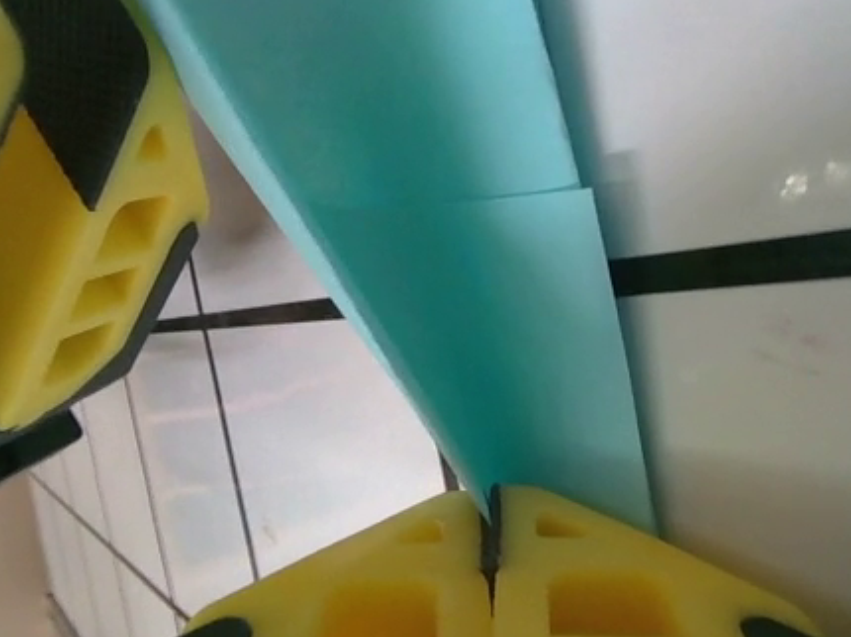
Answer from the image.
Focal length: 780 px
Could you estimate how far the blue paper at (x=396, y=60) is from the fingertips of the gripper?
5.6 centimeters
